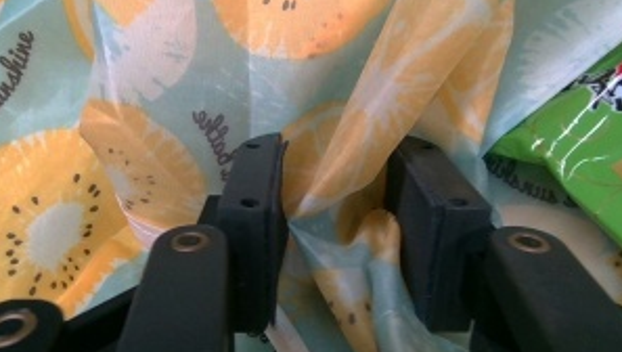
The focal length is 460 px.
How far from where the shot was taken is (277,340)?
7.6 centimetres

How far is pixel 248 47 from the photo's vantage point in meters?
0.097

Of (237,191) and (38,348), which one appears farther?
(237,191)

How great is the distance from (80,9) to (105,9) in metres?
0.015

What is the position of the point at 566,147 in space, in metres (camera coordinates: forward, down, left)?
(0.085, -0.005, -0.048)

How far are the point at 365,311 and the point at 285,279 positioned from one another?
1.6 cm

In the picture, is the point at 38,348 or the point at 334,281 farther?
the point at 334,281

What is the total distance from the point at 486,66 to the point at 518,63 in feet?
0.040

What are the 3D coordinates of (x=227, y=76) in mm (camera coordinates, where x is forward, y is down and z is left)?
(93, -20, 17)

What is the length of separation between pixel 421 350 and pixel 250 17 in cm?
7.3

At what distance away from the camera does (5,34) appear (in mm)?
103

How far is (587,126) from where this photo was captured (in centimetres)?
8.6

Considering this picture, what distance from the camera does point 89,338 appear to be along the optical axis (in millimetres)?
61

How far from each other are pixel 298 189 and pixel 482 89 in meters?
0.039

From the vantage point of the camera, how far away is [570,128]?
0.283 ft

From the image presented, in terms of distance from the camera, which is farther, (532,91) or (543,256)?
(532,91)

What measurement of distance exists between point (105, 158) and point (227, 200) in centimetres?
3.2

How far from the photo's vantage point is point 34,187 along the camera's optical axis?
104mm

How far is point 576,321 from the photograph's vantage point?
0.177ft

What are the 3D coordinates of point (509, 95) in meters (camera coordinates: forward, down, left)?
(0.090, -0.016, -0.039)

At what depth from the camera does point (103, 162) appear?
0.089 meters
